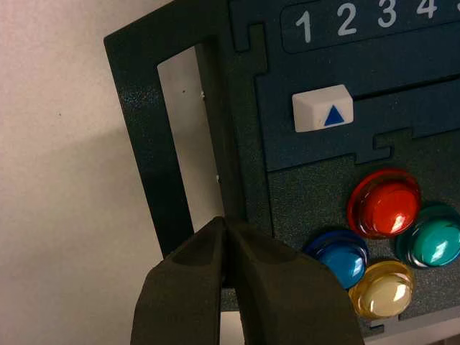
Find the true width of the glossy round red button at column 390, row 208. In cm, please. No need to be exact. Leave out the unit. 3
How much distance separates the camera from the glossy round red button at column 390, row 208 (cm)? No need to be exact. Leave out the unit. 12
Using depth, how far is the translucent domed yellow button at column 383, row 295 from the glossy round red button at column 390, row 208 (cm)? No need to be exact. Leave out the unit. 5
